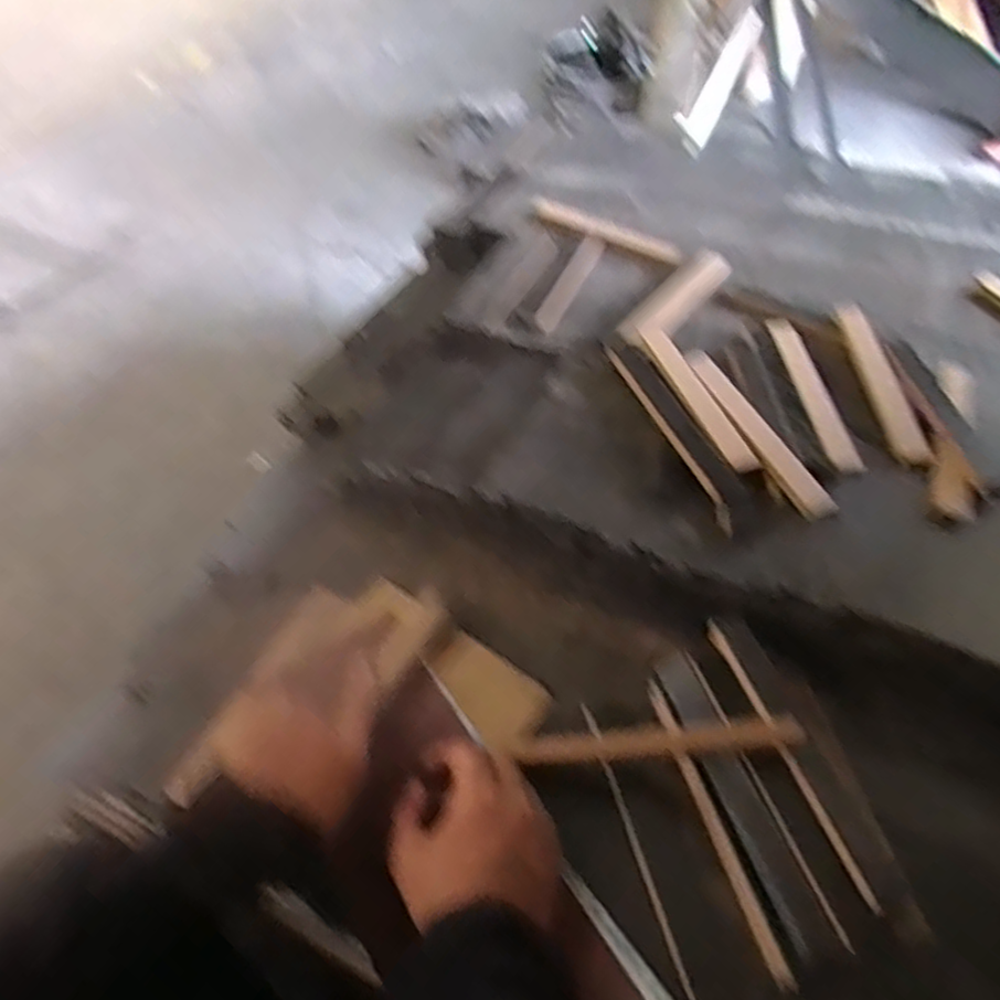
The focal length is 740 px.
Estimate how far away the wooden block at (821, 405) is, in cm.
59.8
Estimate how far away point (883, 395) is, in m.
0.598
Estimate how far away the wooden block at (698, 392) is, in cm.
59.5
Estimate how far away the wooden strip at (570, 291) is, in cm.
71.8
